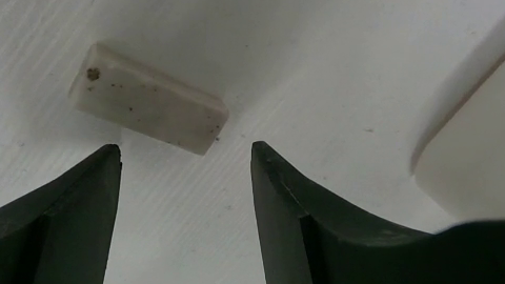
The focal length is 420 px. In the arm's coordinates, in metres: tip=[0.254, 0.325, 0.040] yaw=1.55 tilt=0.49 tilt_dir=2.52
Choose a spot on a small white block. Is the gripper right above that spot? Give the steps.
Small white block: pixel (115, 87)
Spot straight below the gripper: (181, 145)
Gap right in the picture ≈ -0.022 m
Gap up in the picture ≈ 0.026 m
Picture right, in the arm's axes = (cos(yaw), sin(yaw)) = (cos(1.55), sin(1.55)) = (0.021, 1.000)
Picture up, in the arm's axes = (-sin(yaw), cos(yaw)) = (-1.000, 0.021)
Move = gap right · picture right + gap up · picture up = -0.022 · (0.021, 1.000) + 0.026 · (-1.000, 0.021) = (-0.026, -0.021) m
Goal = tip + move = (0.254, 0.325) + (-0.026, -0.021) = (0.228, 0.304) m
Distance to move = √((-0.026)² + (-0.021)²) = 0.033 m
Lined up (within 0.02 m)? 0.033 ≥ 0.02, so no
